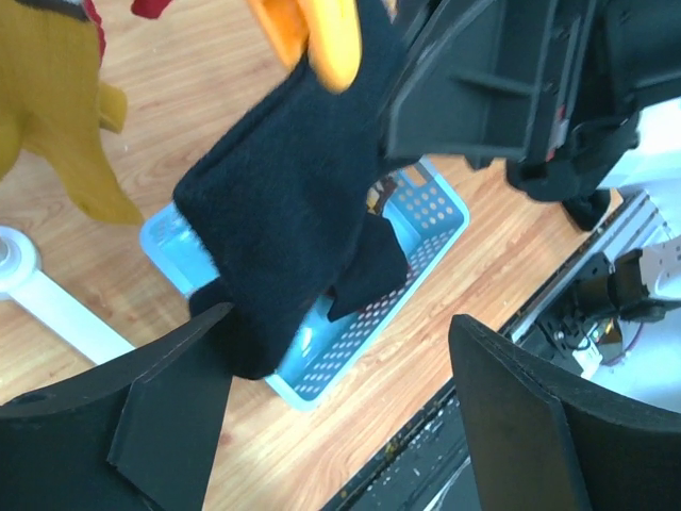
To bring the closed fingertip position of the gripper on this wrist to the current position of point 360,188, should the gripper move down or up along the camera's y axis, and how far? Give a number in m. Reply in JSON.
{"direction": "up", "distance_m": 0.038}

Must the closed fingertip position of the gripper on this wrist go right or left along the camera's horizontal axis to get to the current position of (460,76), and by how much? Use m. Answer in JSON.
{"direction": "right", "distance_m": 0.036}

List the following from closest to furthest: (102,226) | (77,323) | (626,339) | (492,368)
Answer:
(492,368), (77,323), (102,226), (626,339)

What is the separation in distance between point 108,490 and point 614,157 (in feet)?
0.979

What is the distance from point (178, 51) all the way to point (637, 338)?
774mm

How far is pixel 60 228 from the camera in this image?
1.375ft

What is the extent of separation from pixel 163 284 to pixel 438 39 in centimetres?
38.9

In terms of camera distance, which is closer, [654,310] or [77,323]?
[77,323]

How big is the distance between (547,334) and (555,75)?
1.813 ft

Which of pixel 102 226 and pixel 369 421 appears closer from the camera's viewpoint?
pixel 102 226

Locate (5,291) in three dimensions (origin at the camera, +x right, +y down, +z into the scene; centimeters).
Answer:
(-27.1, 2.9, 36.8)

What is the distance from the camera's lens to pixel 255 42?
1.856ft

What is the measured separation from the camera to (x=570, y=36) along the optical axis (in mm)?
155

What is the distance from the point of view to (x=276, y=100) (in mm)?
110

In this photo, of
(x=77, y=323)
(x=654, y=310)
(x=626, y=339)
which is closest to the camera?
(x=77, y=323)

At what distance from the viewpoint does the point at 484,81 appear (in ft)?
0.476

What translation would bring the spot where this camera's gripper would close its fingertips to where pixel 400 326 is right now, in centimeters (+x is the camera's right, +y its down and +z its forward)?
(7.2, 6.4, 39.6)

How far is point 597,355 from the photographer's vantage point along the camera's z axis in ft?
2.202

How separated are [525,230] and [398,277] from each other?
306 mm

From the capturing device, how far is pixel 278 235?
0.391 ft

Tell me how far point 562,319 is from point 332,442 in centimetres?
38.1

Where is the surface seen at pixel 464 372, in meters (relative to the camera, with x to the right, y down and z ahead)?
(0.035, 0.033, 0.128)

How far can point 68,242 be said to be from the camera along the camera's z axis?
16.50 inches

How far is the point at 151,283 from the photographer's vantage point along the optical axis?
0.440 metres

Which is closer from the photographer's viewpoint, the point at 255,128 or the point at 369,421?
the point at 255,128

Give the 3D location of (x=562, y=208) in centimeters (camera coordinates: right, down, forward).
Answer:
(35.3, -7.5, 72.9)

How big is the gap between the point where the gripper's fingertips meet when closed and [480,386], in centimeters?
5.2
